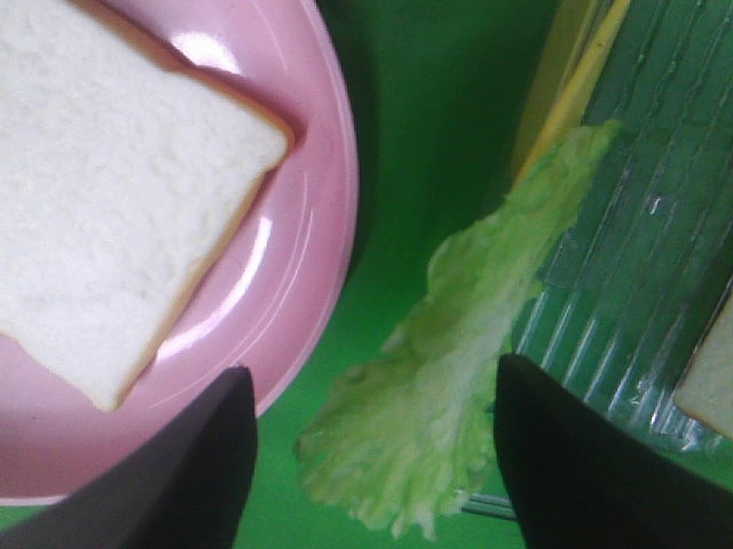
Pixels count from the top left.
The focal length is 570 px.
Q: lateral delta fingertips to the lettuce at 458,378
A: Right: 24 millimetres.
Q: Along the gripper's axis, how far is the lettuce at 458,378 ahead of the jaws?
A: About 24 millimetres.
